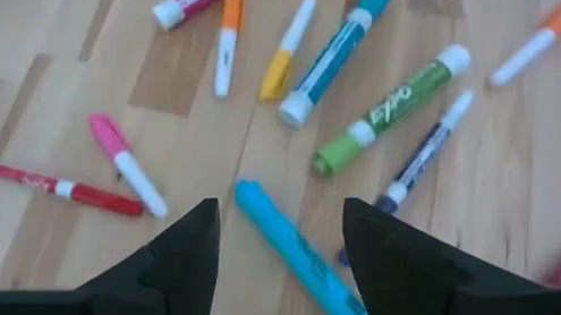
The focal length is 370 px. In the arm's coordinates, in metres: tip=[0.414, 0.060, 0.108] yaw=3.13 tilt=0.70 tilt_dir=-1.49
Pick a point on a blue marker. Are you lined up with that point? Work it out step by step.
Blue marker: pixel (302, 264)
Where the gripper would land, going straight down: (279, 239)
Error right in the image ≈ 0.012 m
Error up in the image ≈ -0.014 m
Image right, in the arm's axes = (cos(yaw), sin(yaw)) = (cos(3.13), sin(3.13)) = (-1.000, 0.012)
Image up, in the arm's axes = (-sin(yaw), cos(yaw)) = (-0.012, -1.000)
Move = error right × image right + error up × image up = 0.012 × (-1.000, 0.012) + (-0.014) × (-0.012, -1.000) = (-0.012, 0.014) m
Target = tip + move = (0.414, 0.060) + (-0.012, 0.014) = (0.402, 0.074) m
Distance to move = √((-0.012)² + 0.014²) = 0.018 m
Lined up (within 0.02 m)? 0.018 < 0.02, so yes
